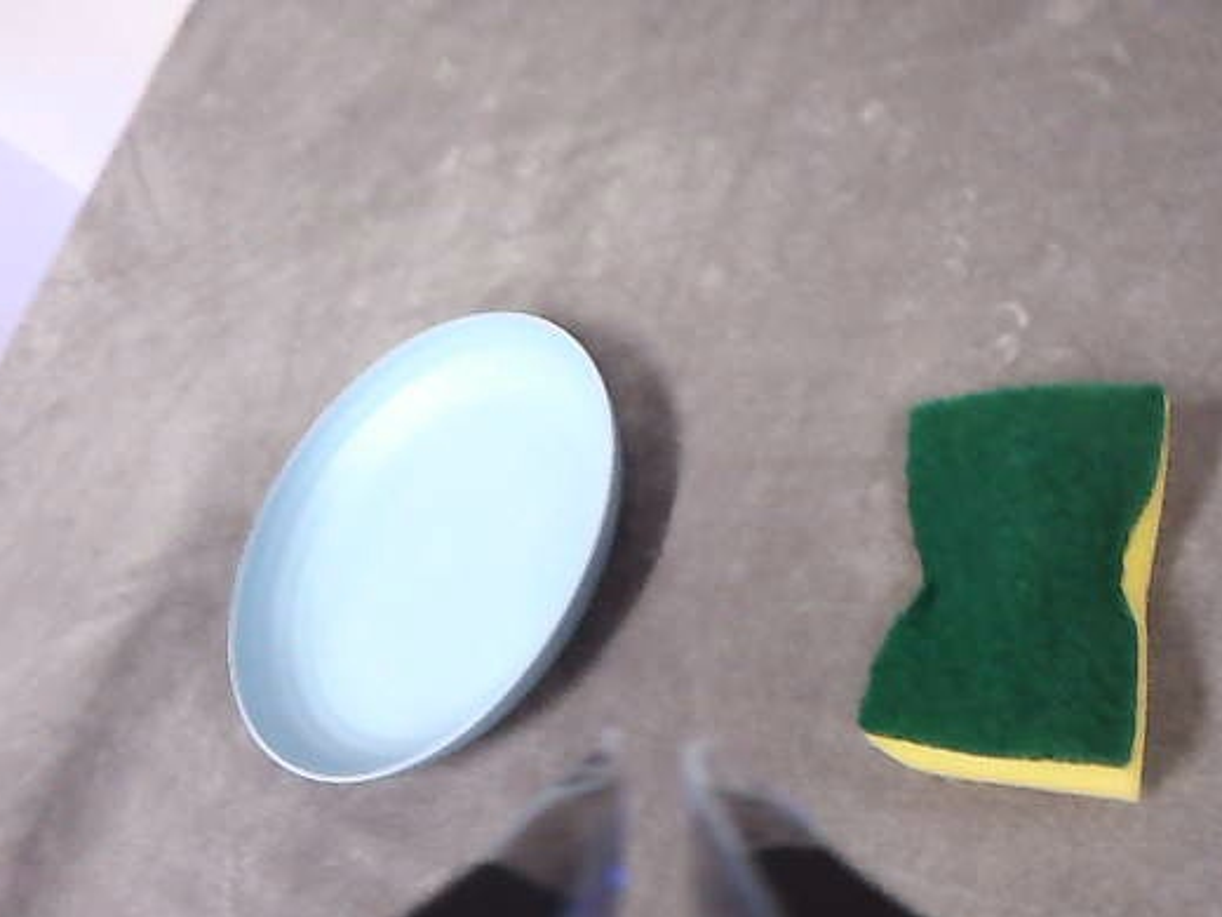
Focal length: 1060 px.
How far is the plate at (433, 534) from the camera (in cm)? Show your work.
Real span ≈ 19.4 cm
Edge pixels: (278, 758), (575, 341)
Apparent span = √((575 - 278)² + (758 - 341)²) = 512 px
Distance = focal length · real span / apparent span = 1060 · 19.4 / 512 = 40.2 cm
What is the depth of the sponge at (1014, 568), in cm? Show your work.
Real span ≈ 10.2 cm
Edge pixels: (997, 781), (1029, 390)
Apparent span = √((1029 - 997)² + (781 - 390)²) = 392 px
Distance = focal length · real span / apparent span = 1060 · 10.2 / 392 = 27.6 cm
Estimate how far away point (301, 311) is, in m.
0.59
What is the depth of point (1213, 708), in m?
0.26
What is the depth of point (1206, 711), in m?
0.26
